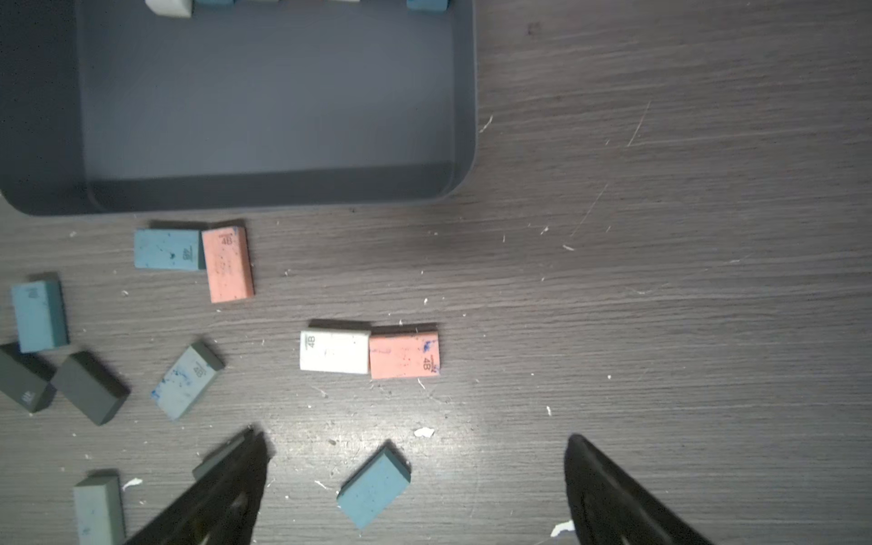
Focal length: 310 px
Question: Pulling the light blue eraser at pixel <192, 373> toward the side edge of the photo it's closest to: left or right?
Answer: Left.

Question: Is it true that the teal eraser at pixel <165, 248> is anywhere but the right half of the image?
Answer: Yes.

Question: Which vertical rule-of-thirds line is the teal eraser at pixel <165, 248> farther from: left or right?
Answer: Right.

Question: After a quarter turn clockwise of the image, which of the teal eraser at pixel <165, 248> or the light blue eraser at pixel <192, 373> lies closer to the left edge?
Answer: The light blue eraser.

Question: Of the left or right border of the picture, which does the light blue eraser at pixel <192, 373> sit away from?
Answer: Right.

